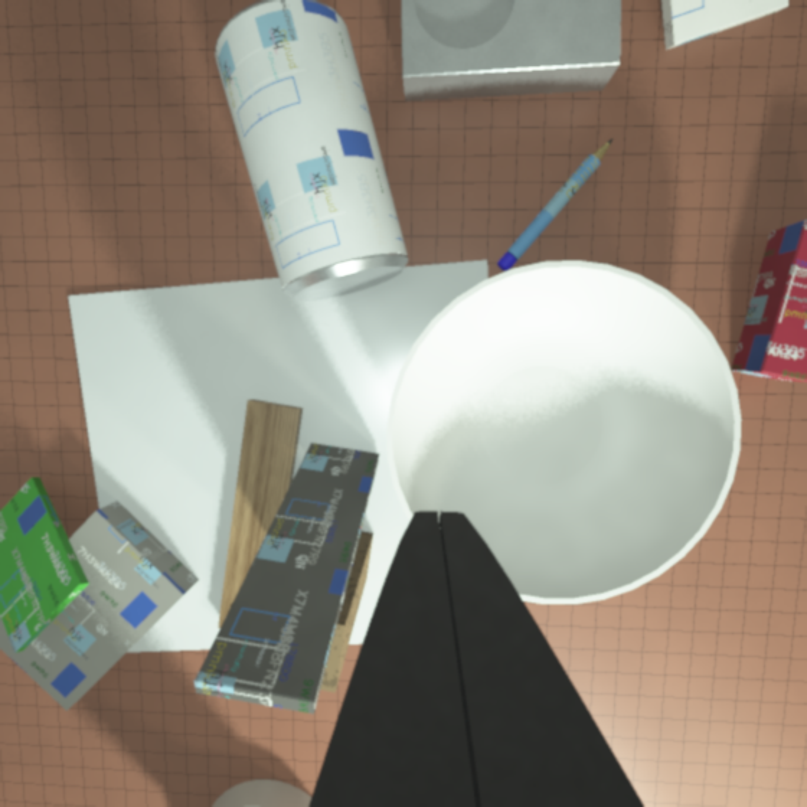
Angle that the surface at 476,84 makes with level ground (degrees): 90
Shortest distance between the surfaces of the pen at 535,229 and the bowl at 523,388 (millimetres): 25
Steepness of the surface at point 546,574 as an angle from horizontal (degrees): 59
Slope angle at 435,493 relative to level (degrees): 48
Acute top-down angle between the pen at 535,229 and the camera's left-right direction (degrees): 49
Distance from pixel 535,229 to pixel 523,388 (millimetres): 88
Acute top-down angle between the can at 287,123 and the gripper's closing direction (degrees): 73
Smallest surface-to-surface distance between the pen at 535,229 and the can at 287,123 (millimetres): 55
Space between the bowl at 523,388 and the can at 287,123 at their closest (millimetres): 31
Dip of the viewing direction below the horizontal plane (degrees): 83
